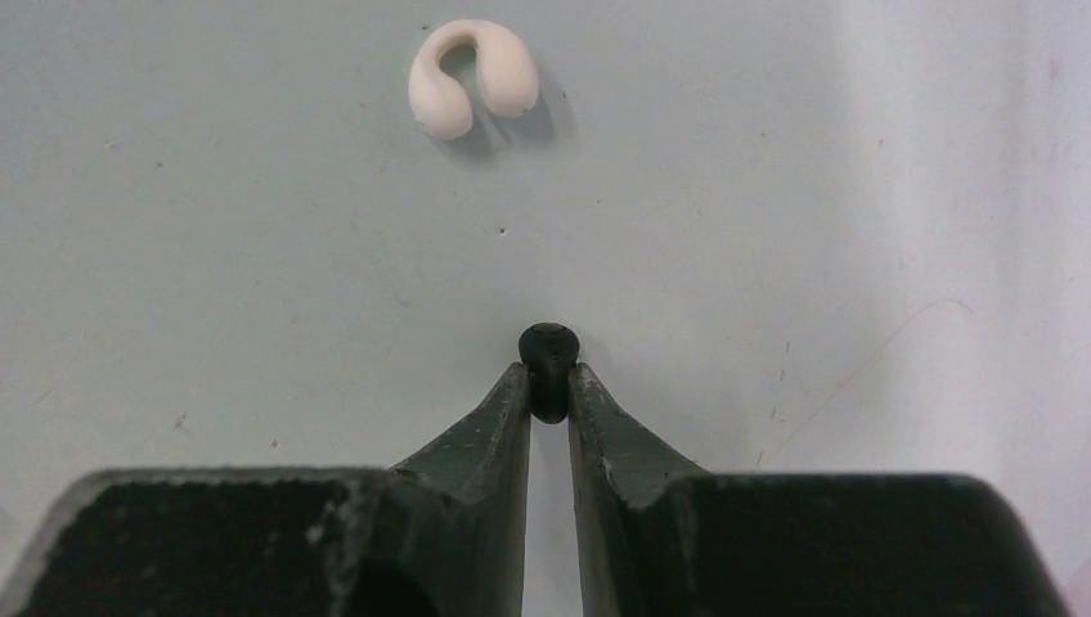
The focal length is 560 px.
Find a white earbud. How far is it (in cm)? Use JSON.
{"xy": [506, 70], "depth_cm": 11.5}
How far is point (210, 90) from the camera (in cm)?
10.4
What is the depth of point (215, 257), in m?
0.112
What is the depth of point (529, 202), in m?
0.140
